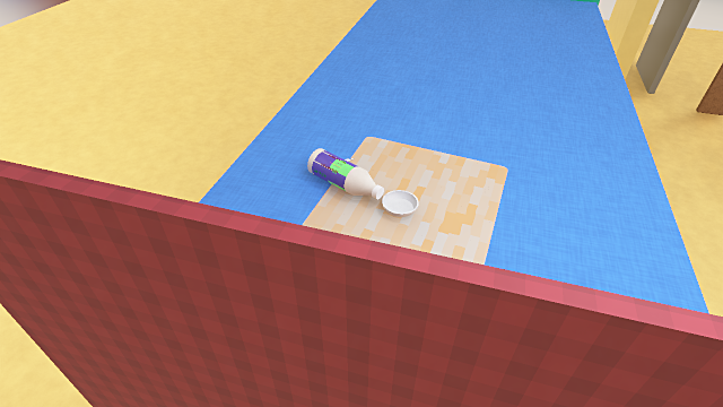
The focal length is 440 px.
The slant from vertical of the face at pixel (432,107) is 90 degrees.
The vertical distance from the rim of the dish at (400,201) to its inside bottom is 1.6cm.
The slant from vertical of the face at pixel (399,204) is 88 degrees.
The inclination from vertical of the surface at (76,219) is 0 degrees.
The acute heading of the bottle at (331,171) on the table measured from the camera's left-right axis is 39 degrees.
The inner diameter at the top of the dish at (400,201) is 7.5cm.
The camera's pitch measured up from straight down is 49 degrees.
